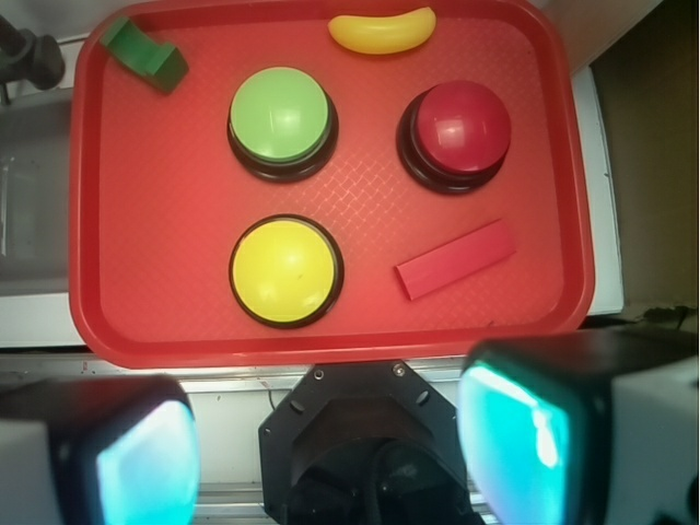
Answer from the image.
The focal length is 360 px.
(1) Distance from the green arched block seen at [144, 53] to the red block seen at [455, 259] (mm)? No need to be exact.
Solution: 290 millimeters
(2) Depth of the counter seen at [230, 429] from the viewer (mm)? No need to be exact.
Solution: 276 millimeters
(3) The pale green button seen at [280, 118] from the red button seen at [457, 129], distance (mm)? No need to be exact.
Solution: 125 millimeters
(4) Any idea how far the counter seen at [230, 429] is from the yellow button seen at [287, 271] (mm)? No need to be exact.
Solution: 136 millimeters
(5) Guess how far the red block seen at [455, 259] is from the lens. I need it in mm. No need to be exact.
Solution: 275 millimeters
